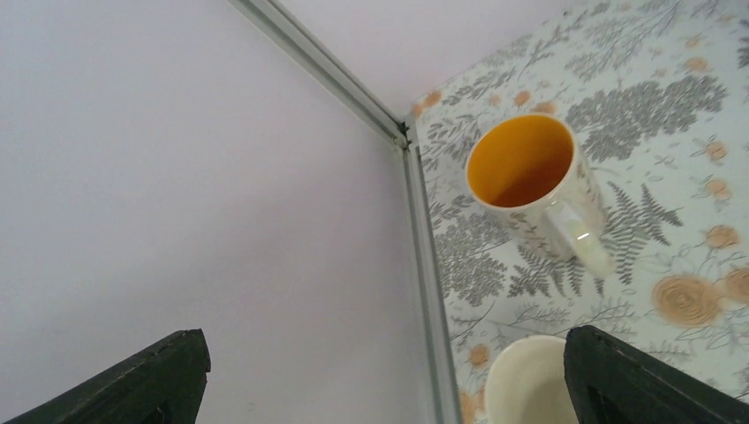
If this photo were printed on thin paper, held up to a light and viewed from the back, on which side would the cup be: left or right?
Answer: left
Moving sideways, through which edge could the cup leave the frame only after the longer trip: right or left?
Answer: left
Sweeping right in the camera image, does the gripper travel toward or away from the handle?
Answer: toward
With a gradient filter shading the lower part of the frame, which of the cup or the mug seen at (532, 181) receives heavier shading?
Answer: the cup
